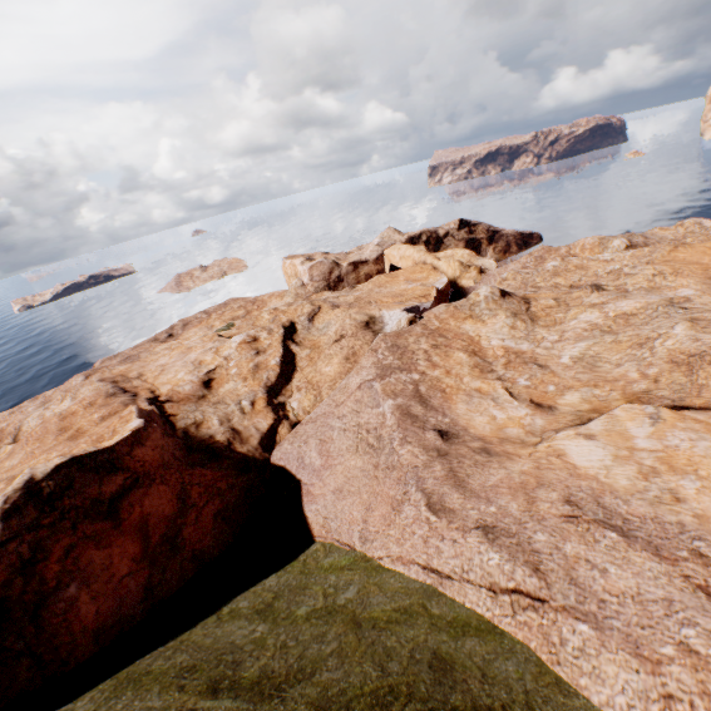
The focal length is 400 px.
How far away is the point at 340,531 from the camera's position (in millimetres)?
21136

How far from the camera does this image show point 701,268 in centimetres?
3141

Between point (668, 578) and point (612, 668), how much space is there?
3438 millimetres

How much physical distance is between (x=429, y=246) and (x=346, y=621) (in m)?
70.4

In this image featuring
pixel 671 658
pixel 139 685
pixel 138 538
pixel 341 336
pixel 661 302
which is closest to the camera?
pixel 671 658

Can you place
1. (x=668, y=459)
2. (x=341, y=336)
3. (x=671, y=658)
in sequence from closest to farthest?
(x=671, y=658) → (x=668, y=459) → (x=341, y=336)

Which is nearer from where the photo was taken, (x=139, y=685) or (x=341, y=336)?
(x=139, y=685)

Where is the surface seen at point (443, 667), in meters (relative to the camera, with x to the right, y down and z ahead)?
(2.68, 9.41, 12.50)

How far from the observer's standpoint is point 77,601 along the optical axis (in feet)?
48.6

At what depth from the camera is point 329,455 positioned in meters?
26.2

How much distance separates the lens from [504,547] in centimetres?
1532

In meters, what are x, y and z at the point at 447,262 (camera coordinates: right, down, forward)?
(14.27, -14.48, 61.16)

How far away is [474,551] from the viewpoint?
15597 millimetres

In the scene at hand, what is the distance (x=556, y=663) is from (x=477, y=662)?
235 centimetres

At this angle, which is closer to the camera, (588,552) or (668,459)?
(588,552)

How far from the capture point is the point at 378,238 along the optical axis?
78756 millimetres

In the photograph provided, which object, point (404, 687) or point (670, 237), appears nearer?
point (404, 687)

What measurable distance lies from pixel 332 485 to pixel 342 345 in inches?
642

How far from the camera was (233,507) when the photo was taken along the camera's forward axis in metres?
24.0

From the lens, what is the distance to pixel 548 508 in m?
16.4

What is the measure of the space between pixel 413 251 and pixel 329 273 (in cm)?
1514

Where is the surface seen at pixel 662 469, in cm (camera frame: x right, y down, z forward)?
(1288, 474, 1665)

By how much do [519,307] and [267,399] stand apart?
23.5m
